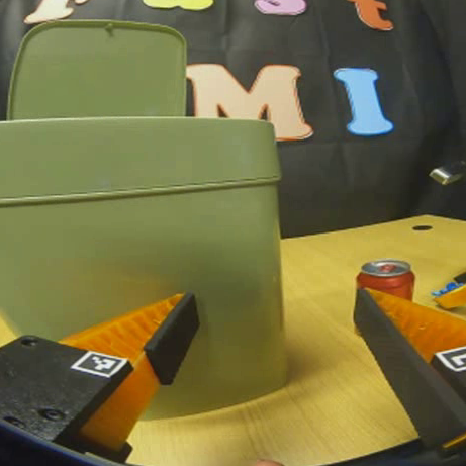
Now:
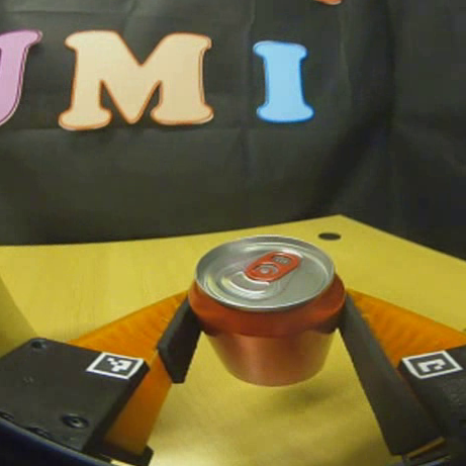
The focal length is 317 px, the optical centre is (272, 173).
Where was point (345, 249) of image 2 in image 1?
[437, 234]
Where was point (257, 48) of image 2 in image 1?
[337, 73]
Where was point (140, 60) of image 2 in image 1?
[246, 87]
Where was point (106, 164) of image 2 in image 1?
hidden
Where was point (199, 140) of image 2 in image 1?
[305, 153]
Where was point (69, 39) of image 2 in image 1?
[179, 73]
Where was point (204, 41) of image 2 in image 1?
[294, 71]
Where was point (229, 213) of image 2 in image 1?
[333, 217]
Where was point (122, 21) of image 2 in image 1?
[223, 55]
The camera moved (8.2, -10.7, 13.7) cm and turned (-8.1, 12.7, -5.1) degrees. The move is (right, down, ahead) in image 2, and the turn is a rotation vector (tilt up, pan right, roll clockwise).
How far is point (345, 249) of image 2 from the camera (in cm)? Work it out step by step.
In image 1: (437, 234)
Lens distortion: too large to triangulate
Depth by eye ≈ 74.5 cm
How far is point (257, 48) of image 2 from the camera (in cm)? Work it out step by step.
In image 1: (337, 73)
Lens distortion: too large to triangulate
Depth by eye ≈ 83.0 cm
